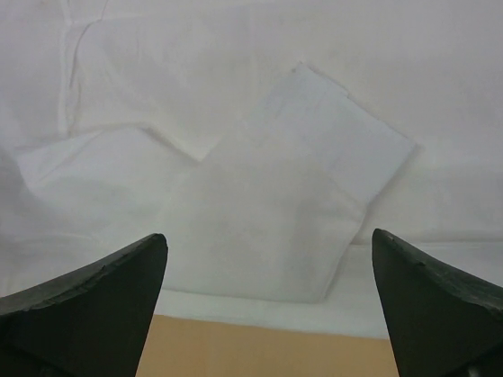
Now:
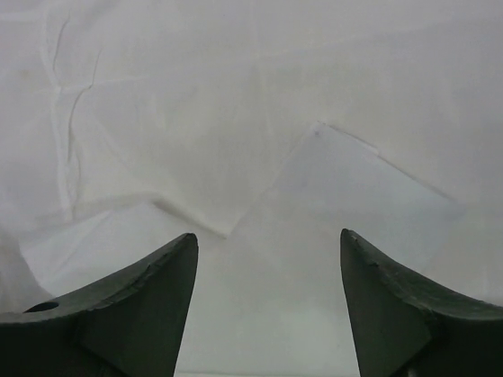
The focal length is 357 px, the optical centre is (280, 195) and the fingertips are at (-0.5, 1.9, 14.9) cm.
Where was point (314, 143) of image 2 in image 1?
[290, 79]
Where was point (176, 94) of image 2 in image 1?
[174, 31]
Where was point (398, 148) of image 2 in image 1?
[365, 90]
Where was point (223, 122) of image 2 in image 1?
[212, 58]
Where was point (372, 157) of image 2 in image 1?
[341, 96]
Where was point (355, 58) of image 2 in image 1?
[334, 7]
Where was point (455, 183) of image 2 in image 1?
[412, 123]
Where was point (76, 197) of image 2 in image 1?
[73, 121]
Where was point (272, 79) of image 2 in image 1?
[259, 22]
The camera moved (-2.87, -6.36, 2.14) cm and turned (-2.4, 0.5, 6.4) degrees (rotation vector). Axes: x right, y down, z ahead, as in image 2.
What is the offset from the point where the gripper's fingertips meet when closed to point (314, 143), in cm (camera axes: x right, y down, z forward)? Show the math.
Same point in image 1: (290, 79)
Lens distortion: small
Corrected for the turn = (290, 79) rotated by (2.4, -0.5, -6.4) degrees = (273, 62)
Disparity in y = 62 - 143 = -81 px
Pixels from centre = 62 - 195 = -133 px
Depth = (focal length * move down - pixels from centre * move ahead) / disparity = (357 * (-6.36) - (-133) * 2.14) / (-81) = (-2270.52 - (-284.62)) / (-81) = -1985.9 / (-81) = 24.5 cm
Right of the camera = (x - centre x) * depth / focal length = (314 - 280) * 24.5 / 357 = 2.3 cm
Down from the camera = (y - centre y) * depth / focal length = (143 - 195) * 24.5 / 357 = -3.6 cm
From the fingertips = (right, down, depth) - fingertips = (2.3, -3.6, 24.5) - (-0.5, 1.9, 14.9) = (2.8, -5.5, 9.6) cm
Between the fingers? no
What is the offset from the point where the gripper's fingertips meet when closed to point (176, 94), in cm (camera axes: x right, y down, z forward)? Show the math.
Same point in image 1: (174, 31)
Lens distortion: small
Corrected for the turn = (174, 31) rotated by (2.4, -0.5, -6.4) degrees = (150, 25)
Disparity in y = 25 - 94 = -69 px
Pixels from centre = 25 - 195 = -170 px
Depth = (focal length * move down - pixels from centre * move ahead) / disparity = (357 * (-6.36) - (-170) * 2.14) / (-69) = (-2270.52 - (-363.8)) / (-69) = -1906.72 / (-69) = 27.6 cm
Right of the camera = (x - centre x) * depth / focal length = (176 - 280) * 27.6 / 357 = -8.0 cm
Down from the camera = (y - centre y) * depth / focal length = (94 - 195) * 27.6 / 357 = -7.8 cm
From the fingertips = (right, down, depth) - fingertips = (-8.0, -7.8, 27.6) - (-0.5, 1.9, 14.9) = (-7.5, -9.7, 12.7) cm
Between the fingers? no
